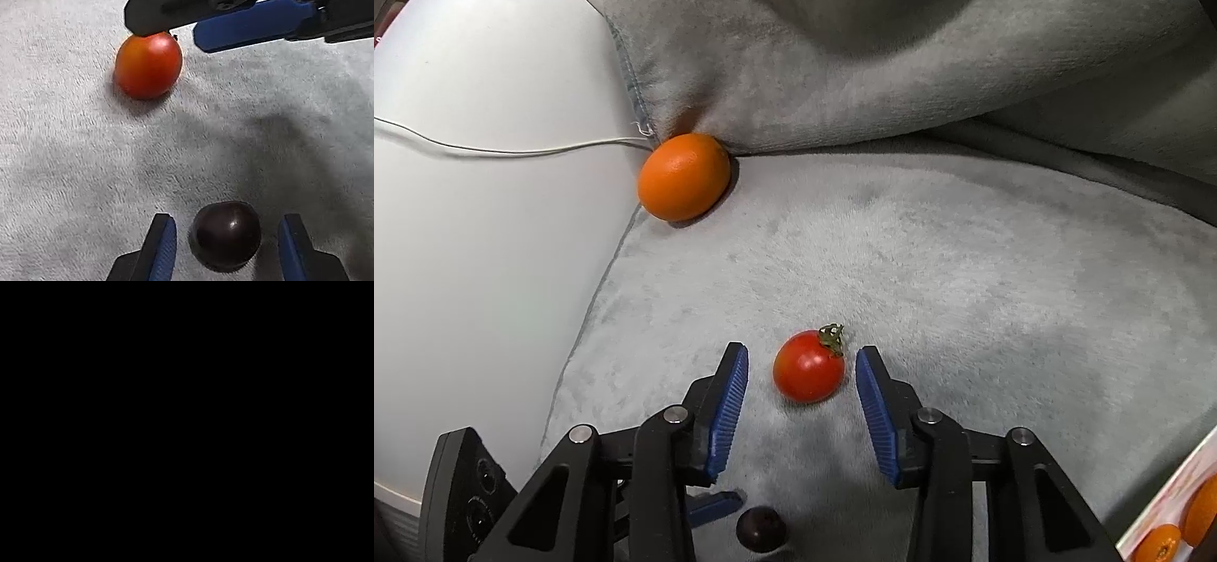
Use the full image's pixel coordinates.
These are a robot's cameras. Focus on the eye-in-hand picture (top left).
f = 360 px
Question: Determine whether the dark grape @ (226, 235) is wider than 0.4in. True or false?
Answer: True.

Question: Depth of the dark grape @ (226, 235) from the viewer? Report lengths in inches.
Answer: 4.7

